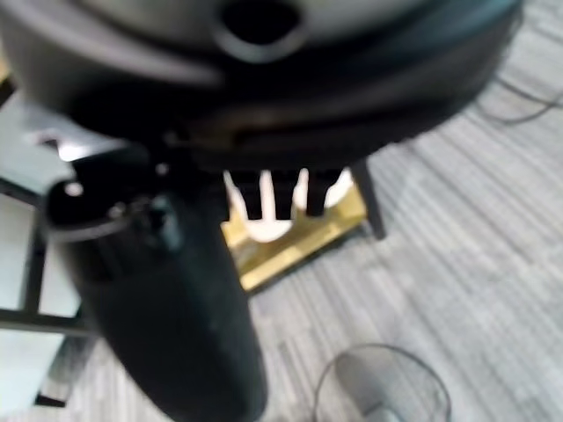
Measured from the camera, pixel (295, 228) is sixty-one centimetres away.
From the look of it, pixel (250, 402) is eight centimetres from the camera.
From the look of it, pixel (121, 338) is six centimetres from the camera.
Pixel (116, 408) appears at a camera distance of seventy-seven centimetres.
The z-distance from the camera to pixel (515, 59) is sixty-two centimetres.
Measured from the camera, pixel (274, 195) is thirteen centimetres away.
